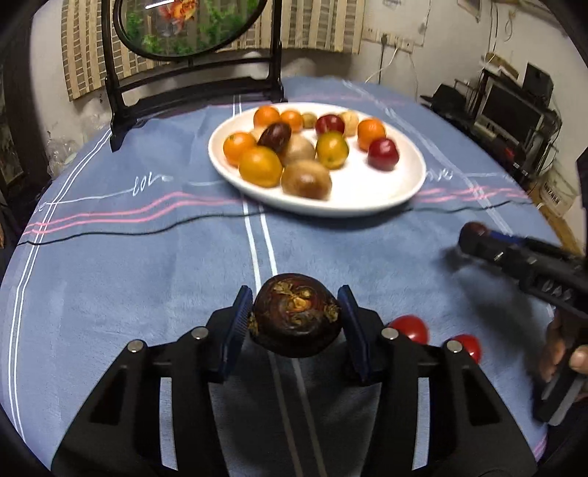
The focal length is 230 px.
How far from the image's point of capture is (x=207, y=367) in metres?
0.06

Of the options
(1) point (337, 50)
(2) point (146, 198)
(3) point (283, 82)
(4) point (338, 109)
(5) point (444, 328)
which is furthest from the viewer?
(1) point (337, 50)

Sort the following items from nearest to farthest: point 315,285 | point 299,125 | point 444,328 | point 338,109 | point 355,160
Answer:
point 315,285, point 444,328, point 355,160, point 299,125, point 338,109

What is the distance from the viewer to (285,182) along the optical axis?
0.19 meters

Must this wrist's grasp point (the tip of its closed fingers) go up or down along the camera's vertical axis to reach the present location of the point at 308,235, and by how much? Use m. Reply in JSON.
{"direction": "up", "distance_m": 0.032}

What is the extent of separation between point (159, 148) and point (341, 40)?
93.3 centimetres

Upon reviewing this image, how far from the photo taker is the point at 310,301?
0.331 feet

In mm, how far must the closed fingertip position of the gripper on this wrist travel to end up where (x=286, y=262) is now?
41

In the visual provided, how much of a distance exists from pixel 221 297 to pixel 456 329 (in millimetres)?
182

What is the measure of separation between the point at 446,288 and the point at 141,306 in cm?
24.5

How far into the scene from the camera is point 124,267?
0.15 meters

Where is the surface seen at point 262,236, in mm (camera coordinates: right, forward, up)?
(-25, 180, -3)

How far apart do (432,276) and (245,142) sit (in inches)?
8.50

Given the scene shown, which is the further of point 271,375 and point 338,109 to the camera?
point 338,109

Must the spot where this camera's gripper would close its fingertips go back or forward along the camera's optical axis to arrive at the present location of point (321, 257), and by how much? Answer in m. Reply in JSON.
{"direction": "forward", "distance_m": 0.042}

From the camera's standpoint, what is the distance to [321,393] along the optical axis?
10.9 cm

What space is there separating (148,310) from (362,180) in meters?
0.24

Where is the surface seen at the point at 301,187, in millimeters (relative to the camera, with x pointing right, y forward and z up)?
(7, 183, 37)

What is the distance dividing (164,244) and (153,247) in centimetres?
1.2

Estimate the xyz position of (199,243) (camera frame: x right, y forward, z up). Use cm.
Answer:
(-7.7, 17.2, -0.9)

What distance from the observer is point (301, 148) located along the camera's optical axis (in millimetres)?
224

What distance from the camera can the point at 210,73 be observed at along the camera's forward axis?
80.0 cm

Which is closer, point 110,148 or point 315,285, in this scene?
point 315,285

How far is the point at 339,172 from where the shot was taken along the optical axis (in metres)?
0.24

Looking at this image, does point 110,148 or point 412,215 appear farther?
point 110,148

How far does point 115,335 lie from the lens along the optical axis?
11.5 cm

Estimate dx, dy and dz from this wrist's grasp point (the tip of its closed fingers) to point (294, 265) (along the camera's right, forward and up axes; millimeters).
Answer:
(1, 37, 10)
